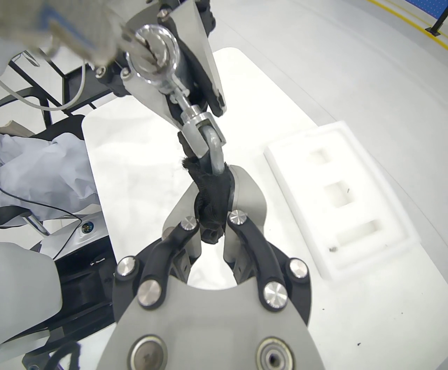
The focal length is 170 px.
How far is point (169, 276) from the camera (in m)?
0.064
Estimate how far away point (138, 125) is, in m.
0.494
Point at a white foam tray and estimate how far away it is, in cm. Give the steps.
Pixel: (350, 217)
Endpoints: (311, 129), (373, 264)
Size in pixels = sqrt((373 - 311)^2 + (264 - 129)^2) = 149 px
Physical size ≈ 30.6 cm
Depth = focal length * physical size / size in pixels = 170 * 30.6 / 149 = 34.9 cm
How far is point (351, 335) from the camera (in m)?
0.281
